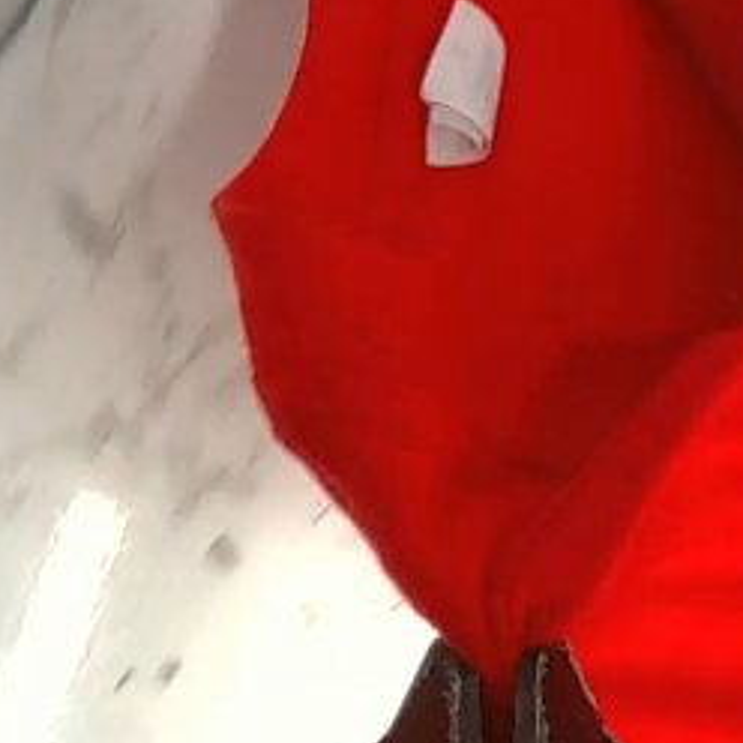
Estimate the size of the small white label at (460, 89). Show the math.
Real size ≈ 4.3 cm
Edge pixels: (447, 165), (475, 6)
Apparent size = √((475 − 447)² + (165 − 6)²) = 161 px
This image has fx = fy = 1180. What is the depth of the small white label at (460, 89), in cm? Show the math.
Distance = focal length × real size ÷ apparent size = 1180 × 4.3 ÷ 161 = 31.5 cm
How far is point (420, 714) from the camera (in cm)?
11.1
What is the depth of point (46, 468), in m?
0.28
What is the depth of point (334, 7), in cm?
28.4
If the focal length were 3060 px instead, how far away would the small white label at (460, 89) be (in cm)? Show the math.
Distance = focal length × real size ÷ apparent size = 3060 × 4.3 ÷ 161 = 81.7 cm
